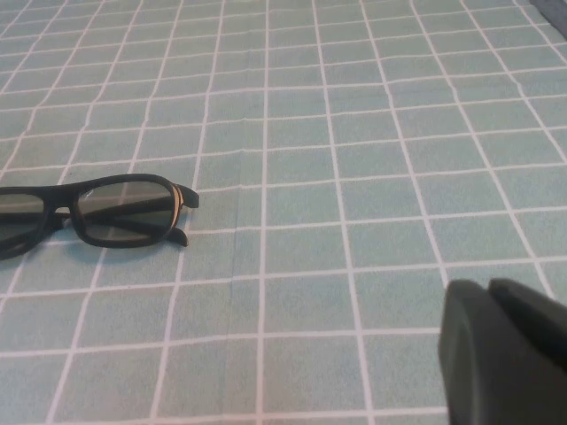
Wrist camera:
How far away does the spot at (449, 222) sit from the point where this was shot?
Answer: Roughly 30.8 centimetres.
How far away does the spot at (502, 151) sit from the point where this was shot?
Answer: Roughly 35.2 centimetres.
How far away does the spot at (265, 276) sit from the point where this was shot?
Answer: Roughly 29.0 centimetres.
How far away does the spot at (403, 81) sit from the point where this was shot?
Answer: Roughly 42.8 centimetres.
How far away does the spot at (100, 307) sit from the point where this was shot?
Answer: Roughly 28.6 centimetres.
How far away does the spot at (210, 172) sit from the point where this was shot?
Answer: Roughly 36.5 centimetres.
